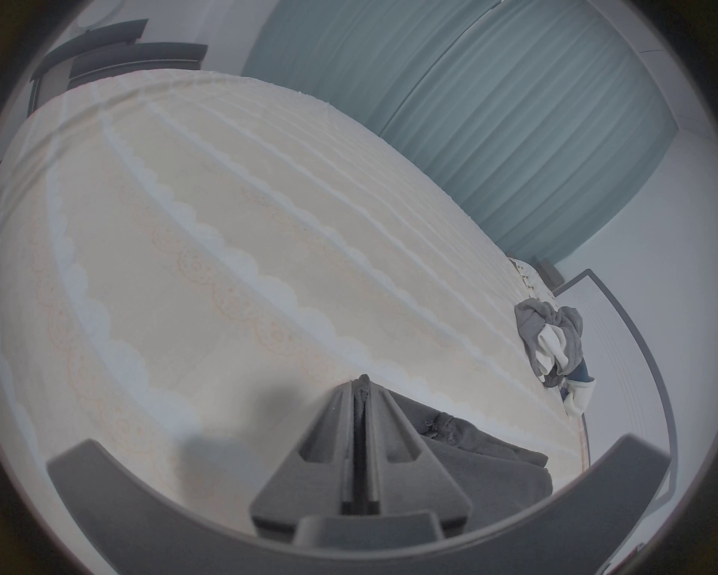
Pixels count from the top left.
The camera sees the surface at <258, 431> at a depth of 0.07 metres.
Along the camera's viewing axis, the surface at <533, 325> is 0.33 metres out.
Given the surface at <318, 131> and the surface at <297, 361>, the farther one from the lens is the surface at <318, 131>.
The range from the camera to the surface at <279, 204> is 0.15 metres.
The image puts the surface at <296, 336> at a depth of 0.10 metres.
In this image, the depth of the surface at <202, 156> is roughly 0.13 metres.
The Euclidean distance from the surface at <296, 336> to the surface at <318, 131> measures 0.44 metres.
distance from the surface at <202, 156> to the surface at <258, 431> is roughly 0.22 metres
